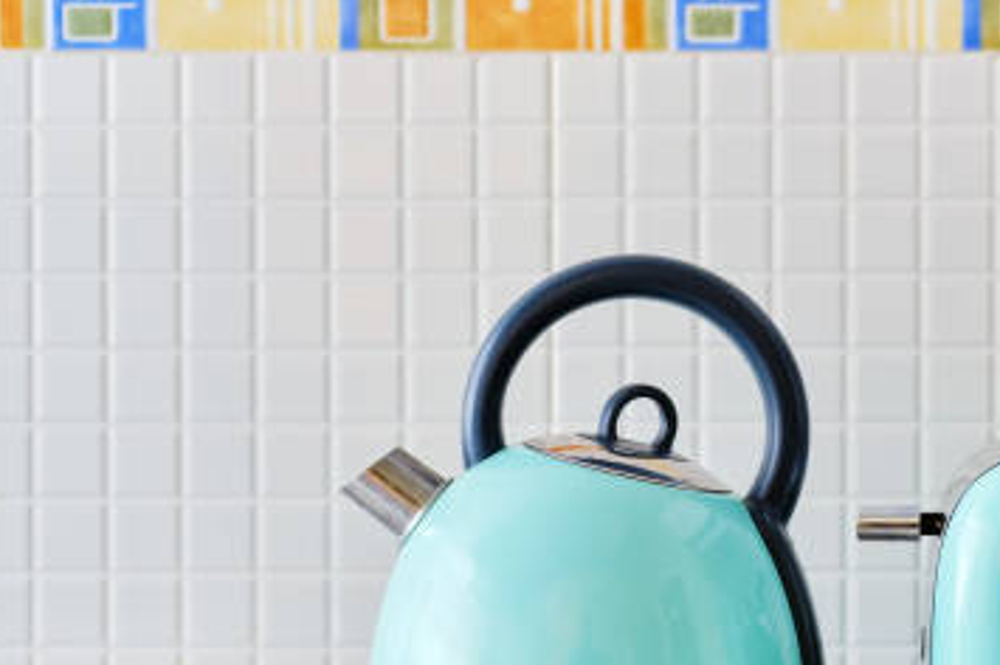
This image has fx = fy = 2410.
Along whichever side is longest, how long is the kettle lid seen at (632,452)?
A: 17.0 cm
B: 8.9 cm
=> B
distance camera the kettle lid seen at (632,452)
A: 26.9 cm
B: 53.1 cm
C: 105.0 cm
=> C
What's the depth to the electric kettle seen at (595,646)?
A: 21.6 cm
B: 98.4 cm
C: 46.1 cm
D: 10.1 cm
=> B
